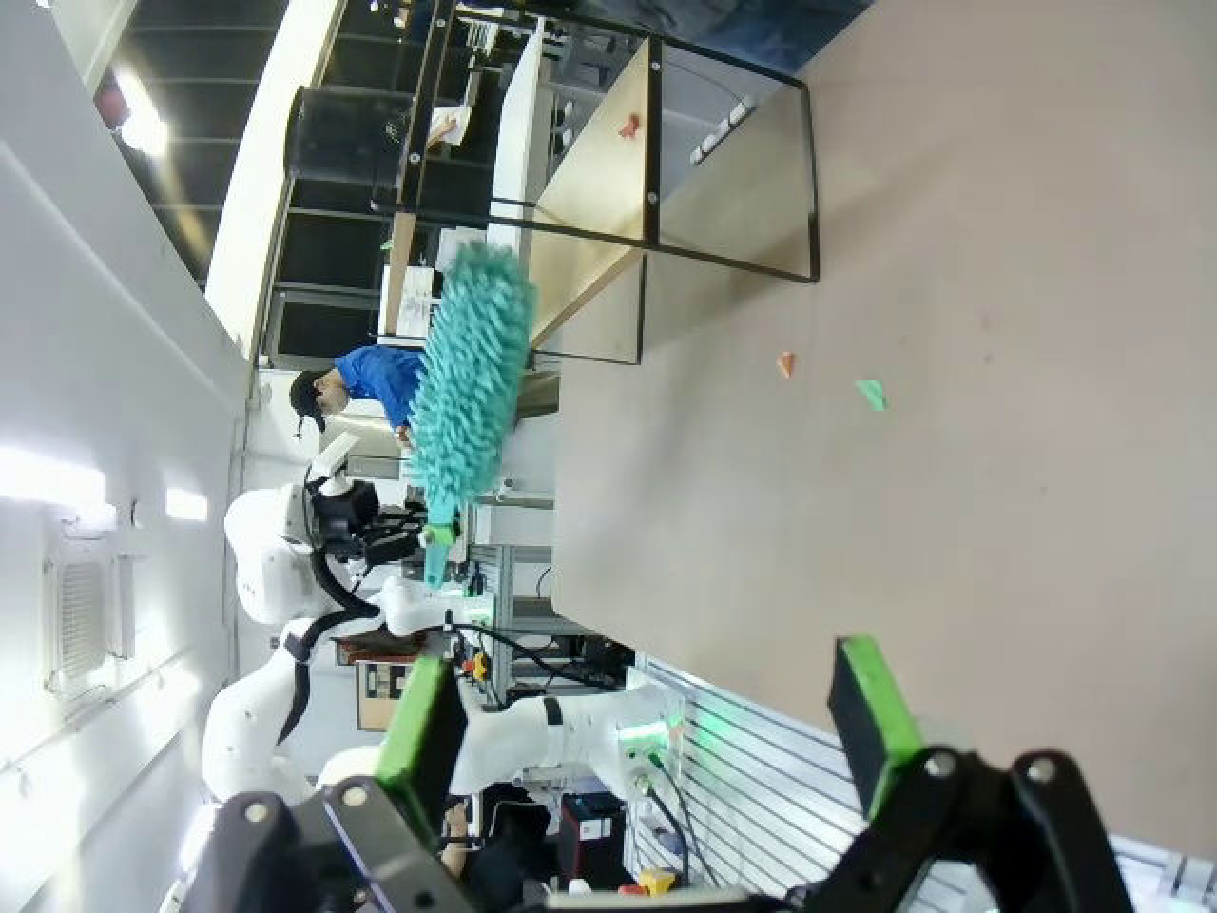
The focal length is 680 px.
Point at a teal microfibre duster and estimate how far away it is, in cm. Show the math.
Position in the image: (476, 356)
Endpoints: (422, 376), (516, 399)
Size in pixels = sqrt((516 - 422)^2 + (399 - 376)^2) = 97 px
Actual size ≈ 9.9 cm
Depth = focal length * actual size / size in pixels = 680 * 9.9 / 97 = 69.4 cm
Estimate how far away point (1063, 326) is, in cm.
31.1
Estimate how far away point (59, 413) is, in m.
2.122
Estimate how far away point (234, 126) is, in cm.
476.5
